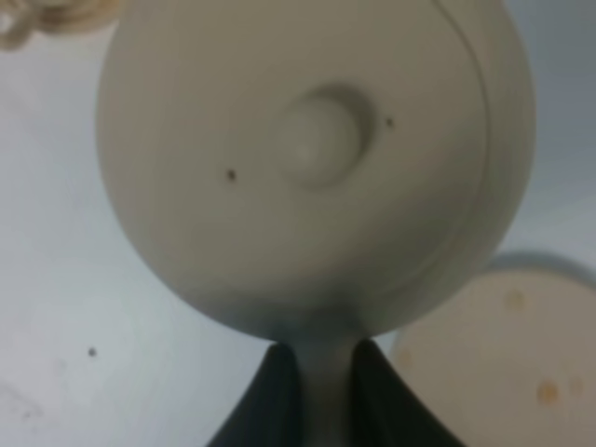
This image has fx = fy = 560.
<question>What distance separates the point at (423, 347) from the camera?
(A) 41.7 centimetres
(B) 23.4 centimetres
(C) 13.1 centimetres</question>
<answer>B</answer>
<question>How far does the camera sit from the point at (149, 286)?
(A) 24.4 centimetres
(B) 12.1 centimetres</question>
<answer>A</answer>
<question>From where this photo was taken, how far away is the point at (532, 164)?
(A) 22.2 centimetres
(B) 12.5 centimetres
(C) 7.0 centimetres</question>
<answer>A</answer>
